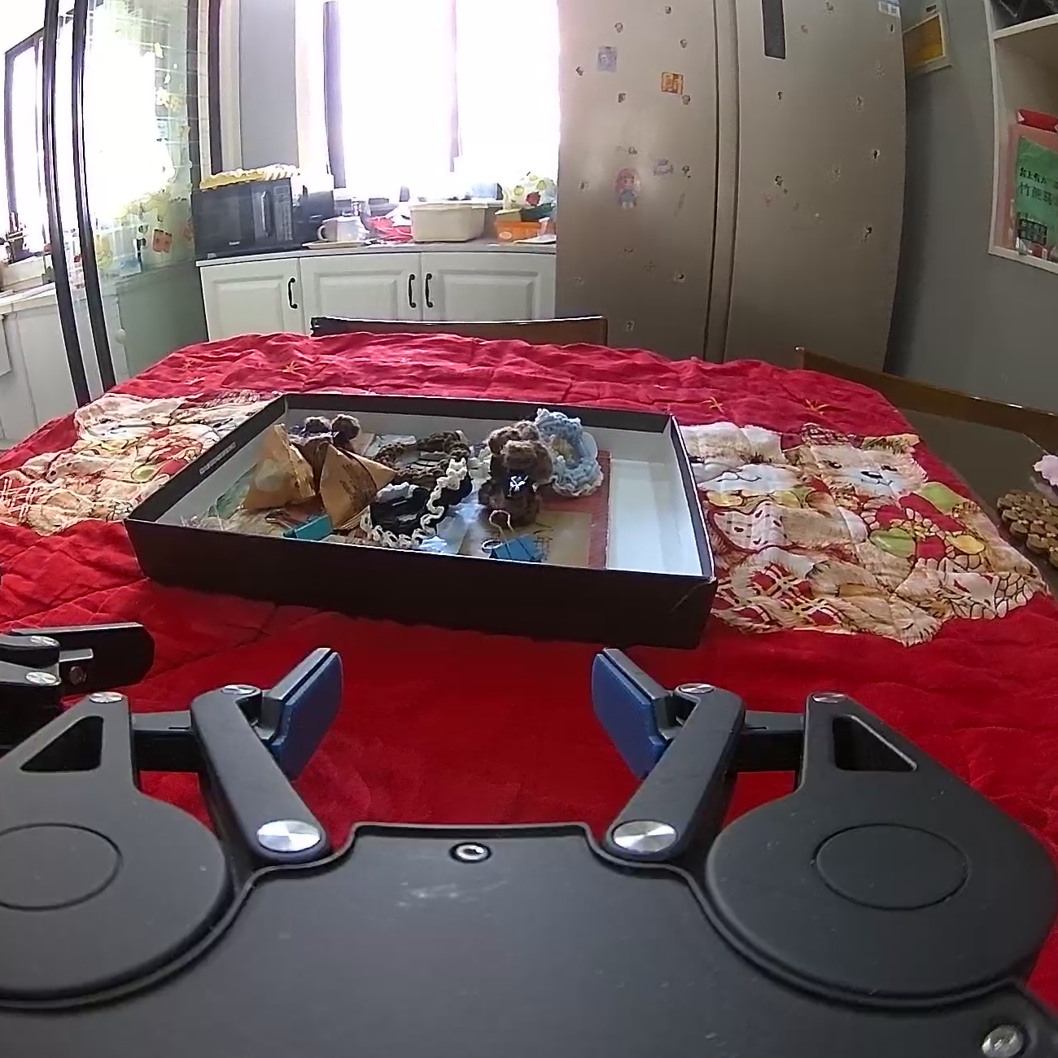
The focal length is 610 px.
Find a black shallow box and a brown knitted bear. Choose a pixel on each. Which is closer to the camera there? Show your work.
Black shallow box: at (656, 589), depth: about 25.7 cm
Brown knitted bear: at (520, 461), depth: about 33.9 cm
Compare the depths: 25.7 < 33.9
Answer: black shallow box
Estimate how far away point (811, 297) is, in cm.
126.8
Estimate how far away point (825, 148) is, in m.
1.08
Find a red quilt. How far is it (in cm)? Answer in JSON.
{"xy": [556, 769], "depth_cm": 21.7}
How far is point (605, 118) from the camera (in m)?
1.19
